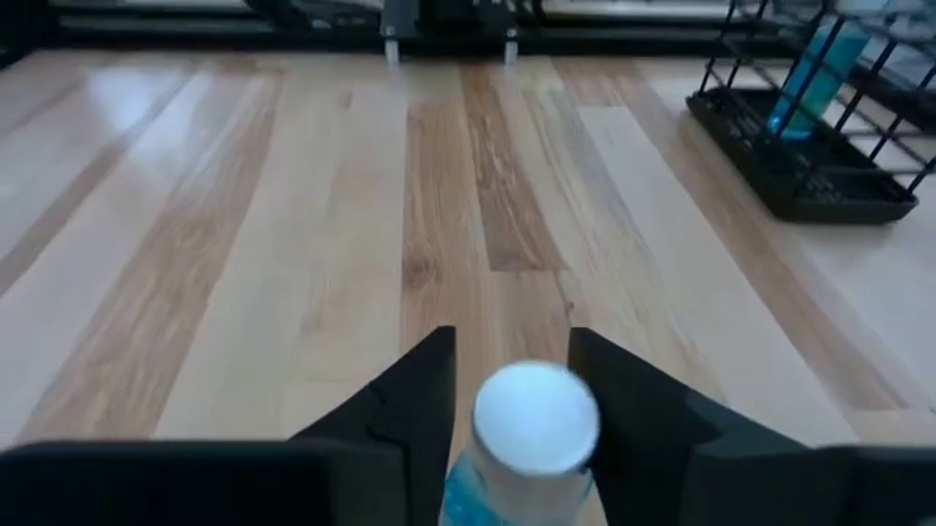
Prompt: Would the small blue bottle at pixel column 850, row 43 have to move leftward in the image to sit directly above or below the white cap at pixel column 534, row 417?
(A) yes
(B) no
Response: A

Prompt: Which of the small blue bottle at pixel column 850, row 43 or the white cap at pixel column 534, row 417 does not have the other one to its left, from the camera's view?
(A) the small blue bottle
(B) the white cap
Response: B

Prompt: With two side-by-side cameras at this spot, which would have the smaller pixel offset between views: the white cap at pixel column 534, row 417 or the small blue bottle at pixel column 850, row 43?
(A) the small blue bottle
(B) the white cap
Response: A

